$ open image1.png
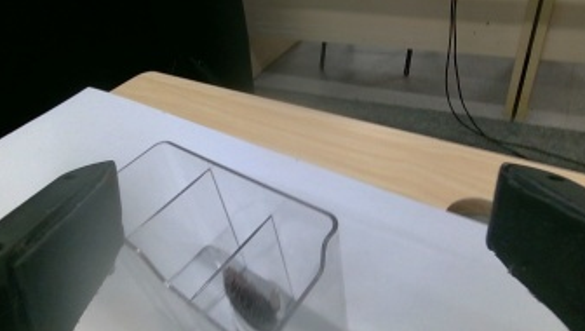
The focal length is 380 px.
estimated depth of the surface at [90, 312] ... 10.2 in
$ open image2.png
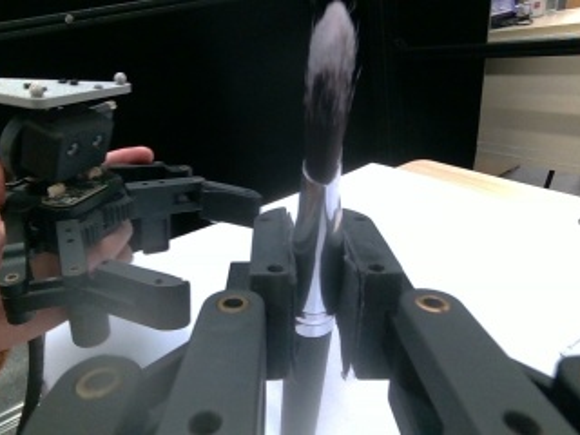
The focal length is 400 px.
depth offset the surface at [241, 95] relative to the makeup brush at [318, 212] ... 46.1 in
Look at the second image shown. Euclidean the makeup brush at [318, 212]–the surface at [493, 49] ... 49.5 in
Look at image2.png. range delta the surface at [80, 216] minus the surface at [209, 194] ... -2.0 in
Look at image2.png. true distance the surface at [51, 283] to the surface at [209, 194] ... 4.4 in
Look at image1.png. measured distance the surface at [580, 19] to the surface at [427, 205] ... 45.3 in
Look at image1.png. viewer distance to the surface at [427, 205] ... 11.3 in
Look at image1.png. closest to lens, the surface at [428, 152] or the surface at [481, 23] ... the surface at [428, 152]
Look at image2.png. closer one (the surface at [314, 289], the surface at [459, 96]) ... the surface at [314, 289]
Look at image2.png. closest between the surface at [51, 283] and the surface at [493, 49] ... the surface at [51, 283]
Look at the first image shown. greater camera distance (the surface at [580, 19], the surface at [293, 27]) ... the surface at [293, 27]
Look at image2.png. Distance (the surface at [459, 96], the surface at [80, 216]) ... 51.0 in
